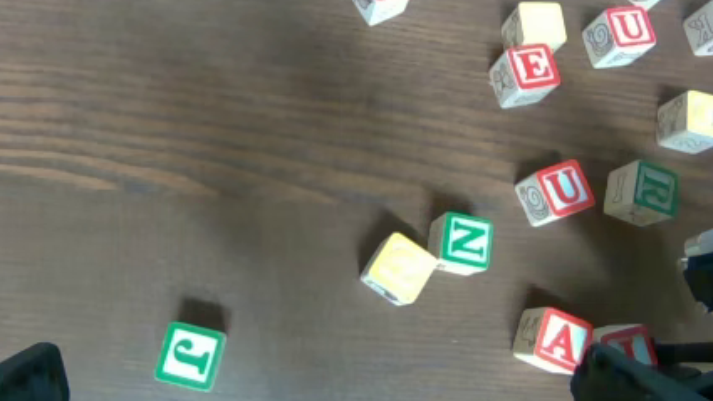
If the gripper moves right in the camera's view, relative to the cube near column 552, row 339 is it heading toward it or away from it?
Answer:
Toward it
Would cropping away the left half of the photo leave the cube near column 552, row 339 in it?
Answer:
Yes
